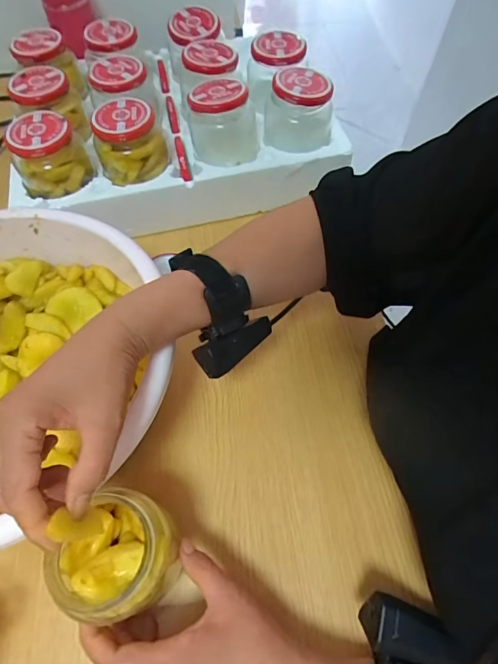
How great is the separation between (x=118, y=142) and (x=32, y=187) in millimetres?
118

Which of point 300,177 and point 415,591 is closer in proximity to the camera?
point 415,591

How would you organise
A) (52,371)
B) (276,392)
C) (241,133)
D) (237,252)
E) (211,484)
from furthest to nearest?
(241,133), (276,392), (211,484), (237,252), (52,371)

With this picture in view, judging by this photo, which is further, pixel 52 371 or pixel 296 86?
pixel 296 86

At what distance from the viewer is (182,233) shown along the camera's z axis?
54.7cm

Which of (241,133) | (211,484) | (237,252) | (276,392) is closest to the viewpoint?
(237,252)

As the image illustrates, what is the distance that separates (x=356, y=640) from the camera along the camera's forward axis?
32.6 cm

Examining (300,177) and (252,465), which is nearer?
(252,465)

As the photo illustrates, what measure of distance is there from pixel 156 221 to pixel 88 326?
28.6 centimetres

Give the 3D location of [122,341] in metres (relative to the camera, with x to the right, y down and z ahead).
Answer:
(-0.085, 0.006, 0.273)

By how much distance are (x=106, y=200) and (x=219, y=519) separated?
0.37 meters

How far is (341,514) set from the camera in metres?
0.38

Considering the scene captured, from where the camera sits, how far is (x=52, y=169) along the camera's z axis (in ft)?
1.53

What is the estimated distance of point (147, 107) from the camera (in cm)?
46.2

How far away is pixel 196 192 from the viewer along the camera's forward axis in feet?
1.64

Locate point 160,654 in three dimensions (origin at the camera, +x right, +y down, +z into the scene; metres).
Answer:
(-0.059, 0.216, 0.271)

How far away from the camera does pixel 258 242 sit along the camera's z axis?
32.5cm

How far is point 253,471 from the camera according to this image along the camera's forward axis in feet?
1.29

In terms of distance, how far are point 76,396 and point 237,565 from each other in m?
0.22

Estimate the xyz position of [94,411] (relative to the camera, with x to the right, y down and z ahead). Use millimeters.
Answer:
(-94, 49, 248)

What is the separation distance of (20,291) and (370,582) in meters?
0.43

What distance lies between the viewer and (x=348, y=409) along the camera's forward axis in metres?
0.43

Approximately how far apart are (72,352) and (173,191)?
0.970 feet
